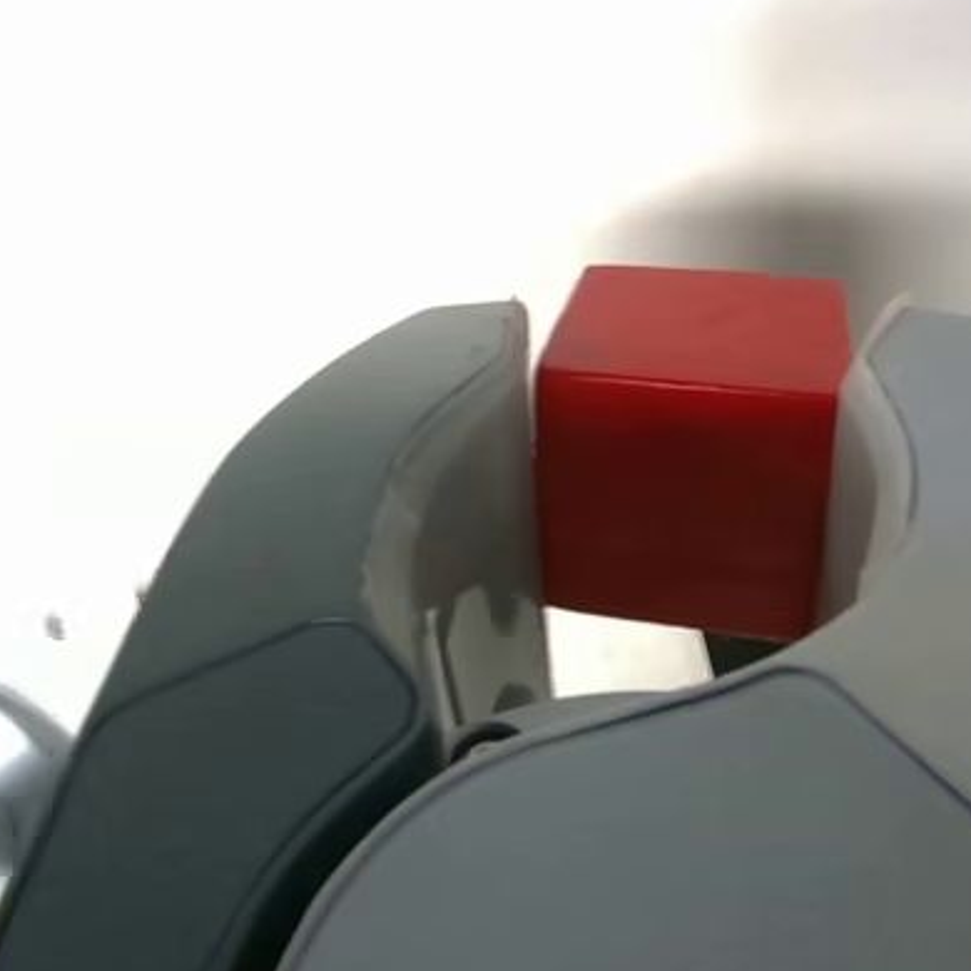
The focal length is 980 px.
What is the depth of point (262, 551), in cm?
8.2
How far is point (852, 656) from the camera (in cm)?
6.4
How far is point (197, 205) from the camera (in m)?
0.27
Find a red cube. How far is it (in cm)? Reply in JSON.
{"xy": [693, 449], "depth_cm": 11.5}
